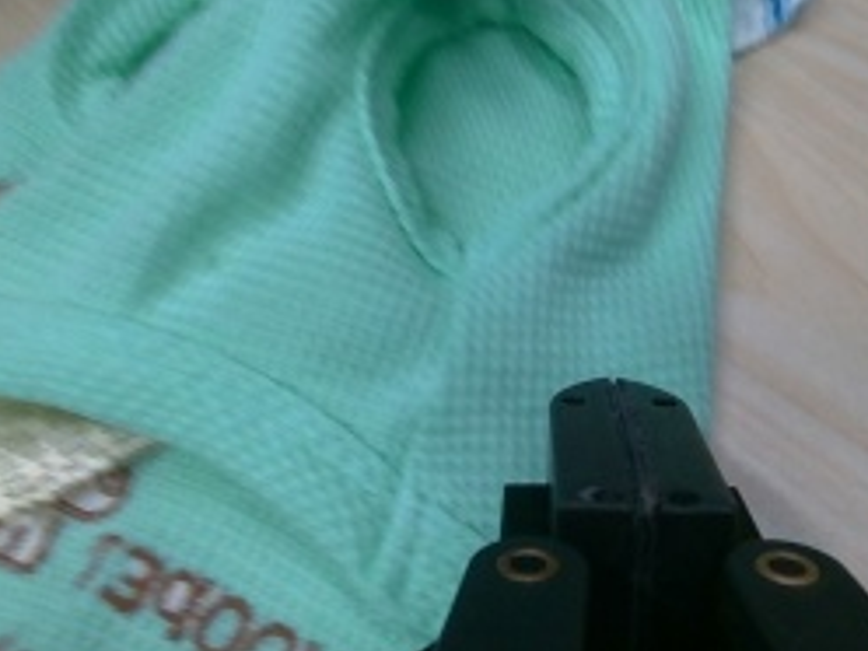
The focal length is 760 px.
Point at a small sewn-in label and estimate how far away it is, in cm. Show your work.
Position in the image: (36, 449)
Edge pixels: (29, 505), (48, 409)
Span in the image = √((48 − 29)² + (505 − 409)²) = 98 px
True span ≈ 1.3 cm
Depth = focal length × true span / span in the image = 760 × 1.3 / 98 = 10.1 cm
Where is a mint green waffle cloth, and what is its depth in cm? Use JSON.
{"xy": [348, 229], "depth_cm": 11.5}
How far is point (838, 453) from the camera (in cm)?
12.2
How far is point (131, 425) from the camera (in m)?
0.10
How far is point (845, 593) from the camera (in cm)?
6.3
